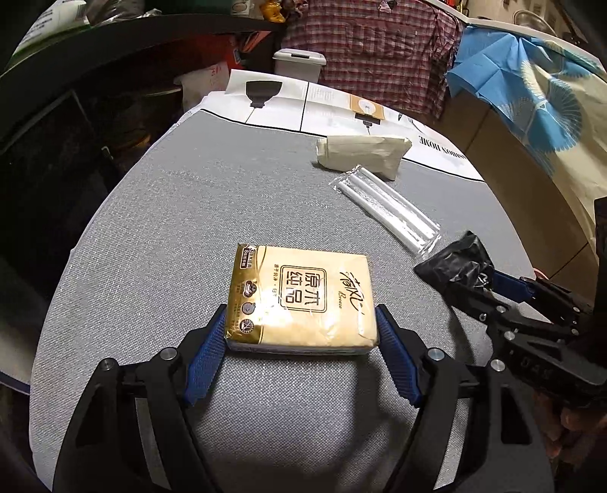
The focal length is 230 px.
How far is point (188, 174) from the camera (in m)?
0.169
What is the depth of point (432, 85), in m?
0.767
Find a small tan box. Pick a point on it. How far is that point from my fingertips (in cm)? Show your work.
Where the fingertips would meet: pixel (303, 307), depth: about 13.1 cm
Small tan box: pixel (291, 300), depth: about 10.4 cm
Forward = object depth - fingertip depth = 10.4 - 13.1 = -2.7 cm
Right of the fingertips: about -0.5 cm
Down from the fingertips: about -1.0 cm
Total distance = sqrt(forward^2 + right^2 + down^2) = sqrt((-2.7)^2 + (-0.5)^2 + (-1.0)^2) = 2.9 cm
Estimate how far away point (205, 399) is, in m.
0.089
